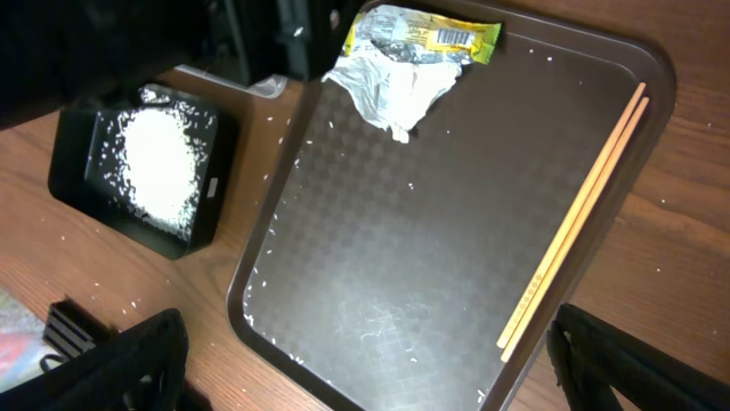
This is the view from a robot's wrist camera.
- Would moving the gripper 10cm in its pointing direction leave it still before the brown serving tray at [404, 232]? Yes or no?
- Yes.
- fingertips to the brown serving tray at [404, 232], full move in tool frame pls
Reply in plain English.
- The TCP reaches the brown serving tray at [404, 232] after a tool-frame translation of 3.9cm to the right, 10.2cm down and 24.2cm forward.
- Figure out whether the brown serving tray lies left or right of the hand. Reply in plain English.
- From the hand's current position, the brown serving tray is to the right.
